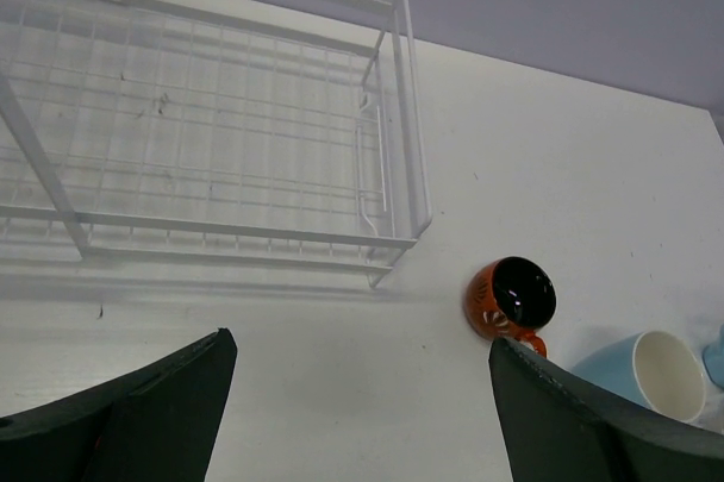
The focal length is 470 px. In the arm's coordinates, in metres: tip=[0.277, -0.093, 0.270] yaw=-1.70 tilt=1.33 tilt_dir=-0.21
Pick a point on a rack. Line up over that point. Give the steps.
Rack: at (175, 133)
Going straight down, the gripper lands at: (261, 437)
Gap right in the picture: about -0.116 m
Gap up in the picture: about 0.272 m
Picture right, in the arm's axes = (cos(yaw), sin(yaw)) = (cos(-1.70), sin(-1.70)) = (-0.129, -0.992)
Picture up, in the arm's axes = (-sin(yaw), cos(yaw)) = (0.992, -0.129)
Move = gap right * picture right + gap up * picture up = -0.116 * (-0.129, -0.992) + 0.272 * (0.992, -0.129) = (0.285, 0.080) m
New position = tip + move = (0.277, -0.093) + (0.285, 0.080) = (0.562, -0.013) m
Length of the move = sqrt(0.285^2 + 0.080^2) = 0.296 m
Lined up already (within 0.02 m)? 0.296 >= 0.02, so no
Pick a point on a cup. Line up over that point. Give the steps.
Cup: at (651, 369)
Going straight down, the gripper lands at: (261, 437)
Gap right in the picture: about 0.350 m
Gap up in the picture: about 0.075 m
Picture right, in the arm's axes = (cos(yaw), sin(yaw)) = (cos(-1.70), sin(-1.70)) = (-0.129, -0.992)
Picture up, in the arm's axes = (-sin(yaw), cos(yaw)) = (0.992, -0.129)
Move = gap right * picture right + gap up * picture up = 0.350 * (-0.129, -0.992) + 0.075 * (0.992, -0.129) = (0.029, -0.357) m
New position = tip + move = (0.277, -0.093) + (0.029, -0.357) = (0.306, -0.450) m
Length of the move = sqrt(0.029^2 + (-0.357)^2) = 0.358 m
Lined up already (within 0.02 m)? 0.358 >= 0.02, so no
